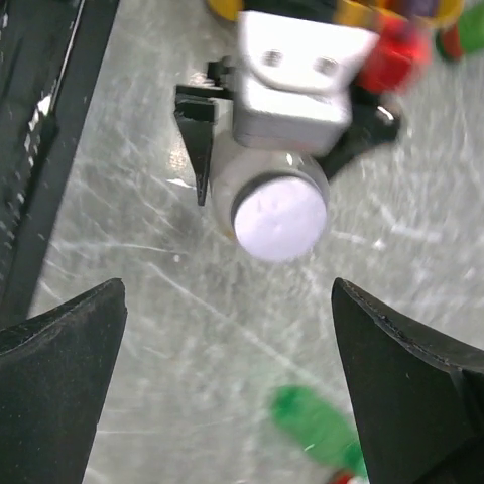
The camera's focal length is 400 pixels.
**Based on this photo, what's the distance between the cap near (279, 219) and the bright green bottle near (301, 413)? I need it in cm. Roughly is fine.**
39 cm

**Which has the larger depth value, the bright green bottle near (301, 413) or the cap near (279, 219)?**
the bright green bottle

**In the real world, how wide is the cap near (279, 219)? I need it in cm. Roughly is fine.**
5 cm

